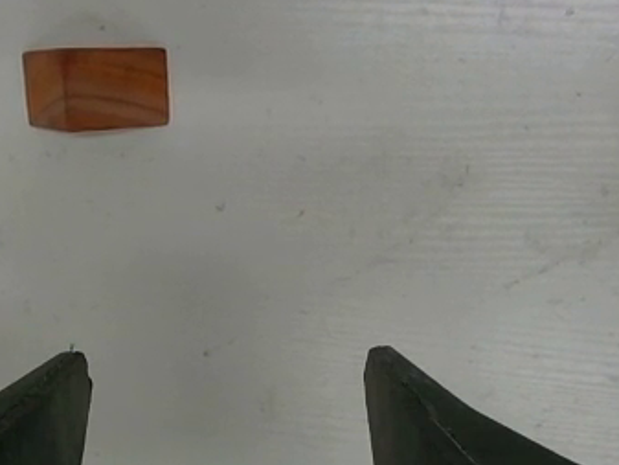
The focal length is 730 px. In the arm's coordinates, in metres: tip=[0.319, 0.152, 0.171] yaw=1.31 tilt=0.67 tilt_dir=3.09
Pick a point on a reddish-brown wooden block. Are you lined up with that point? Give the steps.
Reddish-brown wooden block: pixel (83, 89)
Spot straight below the gripper: (300, 239)
Error right in the picture: about -0.076 m
Error up in the picture: about 0.058 m
Picture right, in the arm's axes = (cos(yaw), sin(yaw)) = (cos(1.31), sin(1.31)) = (0.258, 0.966)
Picture up, in the arm's axes = (-sin(yaw), cos(yaw)) = (-0.966, 0.258)
Move = error right * picture right + error up * picture up = -0.076 * (0.258, 0.966) + 0.058 * (-0.966, 0.258) = (-0.076, -0.058) m
Target = tip + move = (0.319, 0.152) + (-0.076, -0.058) = (0.243, 0.094) m
Length of the move = sqrt((-0.076)^2 + (-0.058)^2) = 0.096 m
Lined up (within 0.02 m)? 0.096 >= 0.02, so no
